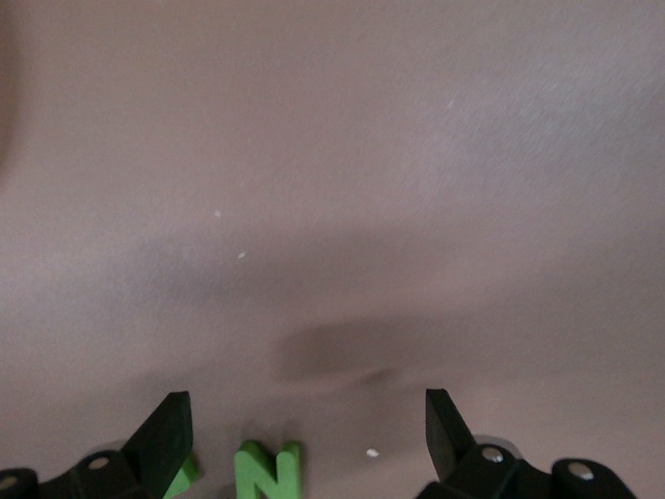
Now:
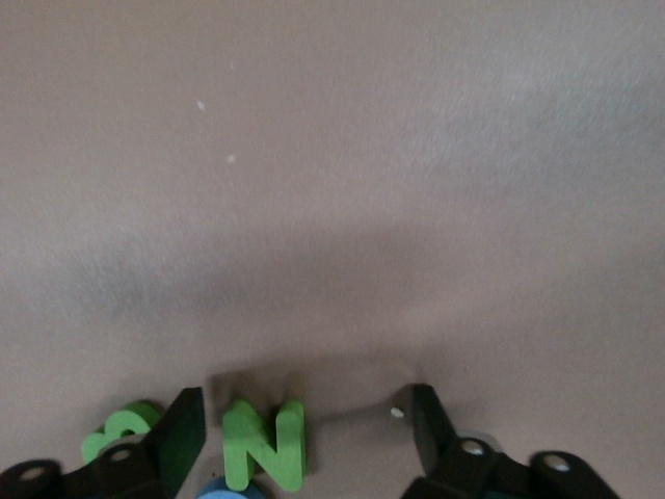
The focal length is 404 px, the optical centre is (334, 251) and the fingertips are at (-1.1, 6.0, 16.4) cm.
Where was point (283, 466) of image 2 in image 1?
[282, 494]
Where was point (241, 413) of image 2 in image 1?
[249, 452]
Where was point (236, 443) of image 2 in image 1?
[245, 476]
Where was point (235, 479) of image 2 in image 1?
out of view
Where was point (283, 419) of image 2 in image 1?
[282, 458]
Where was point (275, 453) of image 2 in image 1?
[276, 484]
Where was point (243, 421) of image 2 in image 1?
[251, 459]
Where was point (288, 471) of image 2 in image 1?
[286, 497]
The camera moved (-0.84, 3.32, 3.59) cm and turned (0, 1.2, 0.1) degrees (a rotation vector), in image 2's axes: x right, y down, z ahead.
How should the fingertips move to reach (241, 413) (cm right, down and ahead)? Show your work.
In image 1: (249, 452)
Lens distortion: small
Corrected for the turn = (249, 452) rotated by (0, -1.2, -0.1) degrees = (240, 453)
Disparity in y = 453 − 413 = 40 px
Pixels from centre = 453 − 251 = 202 px
Depth = (focal length × move down − pixels from centre × move ahead) / disparity = (404 × 3.32 − 202 × 3.59) / 40 = (1341.28 − 725.18) / 40 = 616.1 / 40 = 15.4 cm
Right of the camera = (x − centre x) × depth / focal length = (241 − 334) × 15.4 / 404 = -3.5 cm
Down from the camera = (y − centre y) × depth / focal length = (413 − 251) × 15.4 / 404 = 6.2 cm
From the fingertips = (right, down, depth) − fingertips = (-3.5, 6.2, 15.4) − (-1.1, 6.0, 16.4) = (-2.4, 0.2, -1.0) cm
Is that point where the fingertips would close? maybe
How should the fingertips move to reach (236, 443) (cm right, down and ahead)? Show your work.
In image 1: (245, 476)
Lens distortion: small
Corrected for the turn = (245, 476) rotated by (0, -1.2, -0.1) degrees = (236, 477)
Disparity in y = 477 − 443 = 34 px
Pixels from centre = 477 − 251 = 226 px
Depth = (focal length × move down − pixels from centre × move ahead) / disparity = (404 × 3.32 − 226 × 3.59) / 34 = (1341.28 − 811.34) / 34 = 529.94 / 34 = 15.6 cm
Right of the camera = (x − centre x) × depth / focal length = (236 − 334) × 15.6 / 404 = -3.8 cm
Down from the camera = (y − centre y) × depth / focal length = (443 − 251) × 15.6 / 404 = 7.4 cm
From the fingertips = (right, down, depth) − fingertips = (-3.8, 7.4, 15.6) − (-1.1, 6.0, 16.4) = (-2.7, 1.4, -0.8) cm
Is that point where the fingertips would close? maybe
